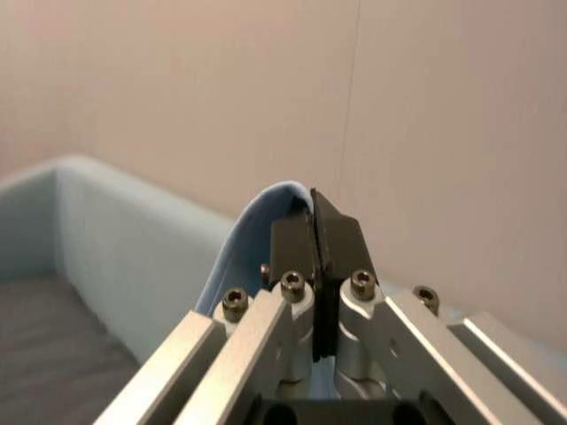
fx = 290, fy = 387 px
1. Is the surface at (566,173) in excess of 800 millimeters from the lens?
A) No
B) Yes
A
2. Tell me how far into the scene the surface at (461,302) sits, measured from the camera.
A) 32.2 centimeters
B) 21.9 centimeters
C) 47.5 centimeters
C
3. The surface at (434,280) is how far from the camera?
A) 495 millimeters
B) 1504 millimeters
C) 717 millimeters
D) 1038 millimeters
A
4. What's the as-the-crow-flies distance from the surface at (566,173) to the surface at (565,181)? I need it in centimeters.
0.8 centimeters.
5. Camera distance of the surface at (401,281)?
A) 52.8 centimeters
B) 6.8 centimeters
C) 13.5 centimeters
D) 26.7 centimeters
A
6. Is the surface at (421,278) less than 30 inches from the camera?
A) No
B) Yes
B
